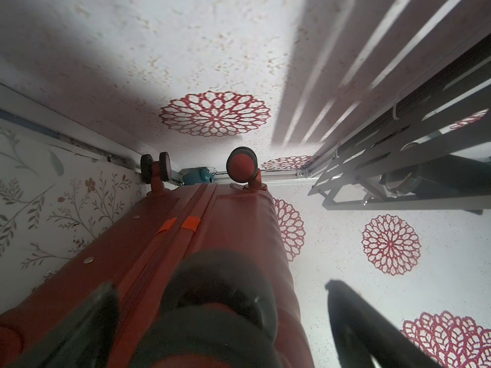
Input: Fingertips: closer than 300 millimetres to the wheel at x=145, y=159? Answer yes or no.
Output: No.
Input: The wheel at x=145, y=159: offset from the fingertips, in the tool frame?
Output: 150 millimetres left, 96 millimetres down, 310 millimetres forward.
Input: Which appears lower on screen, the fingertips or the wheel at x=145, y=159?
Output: The fingertips.
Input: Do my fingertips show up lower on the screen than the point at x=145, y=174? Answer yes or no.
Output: Yes.
